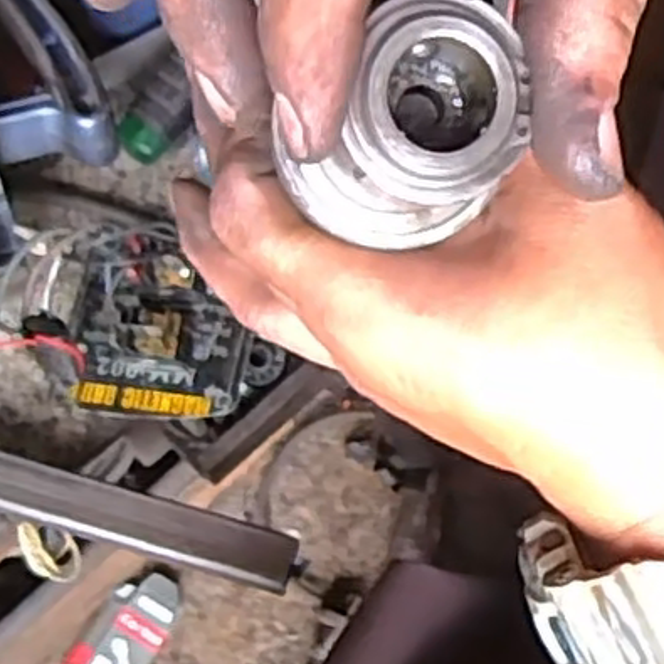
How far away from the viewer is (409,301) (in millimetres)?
243

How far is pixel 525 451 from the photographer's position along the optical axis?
0.808ft

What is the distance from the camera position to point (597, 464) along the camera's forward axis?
9.52 inches

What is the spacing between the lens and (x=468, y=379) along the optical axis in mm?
244

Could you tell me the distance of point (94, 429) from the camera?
47.8 cm

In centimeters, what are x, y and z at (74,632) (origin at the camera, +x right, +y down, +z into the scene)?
(-17.6, 20.9, 73.4)

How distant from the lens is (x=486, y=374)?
24.3cm

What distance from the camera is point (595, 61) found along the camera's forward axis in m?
0.188

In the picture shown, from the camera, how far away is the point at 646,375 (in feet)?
0.775

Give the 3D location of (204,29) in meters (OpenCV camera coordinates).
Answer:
(-0.023, -0.054, 0.197)

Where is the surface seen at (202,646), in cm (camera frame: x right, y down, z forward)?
(-8.9, 21.8, 73.0)

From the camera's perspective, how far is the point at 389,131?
0.190m
